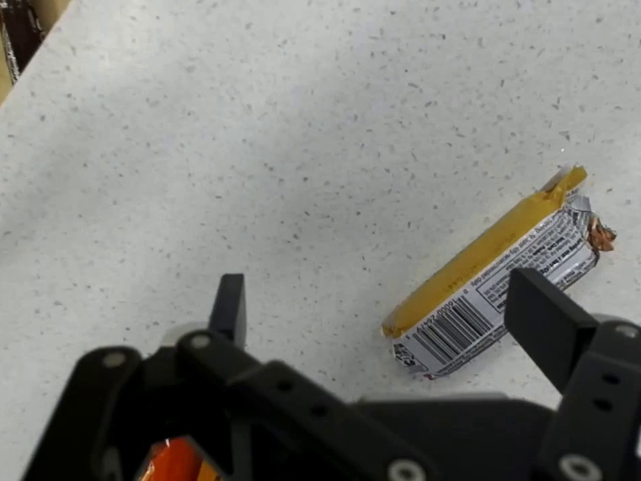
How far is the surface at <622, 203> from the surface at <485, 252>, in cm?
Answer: Roughly 7.8 centimeters.
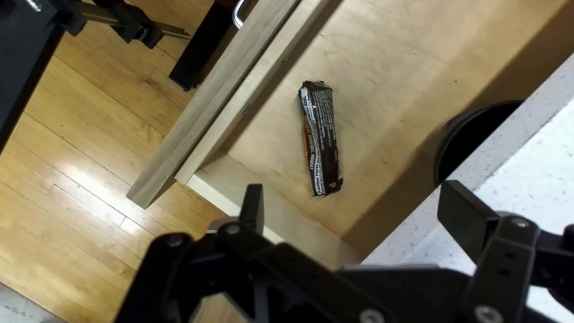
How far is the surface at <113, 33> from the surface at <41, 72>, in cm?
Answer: Roughly 87.1 centimeters.
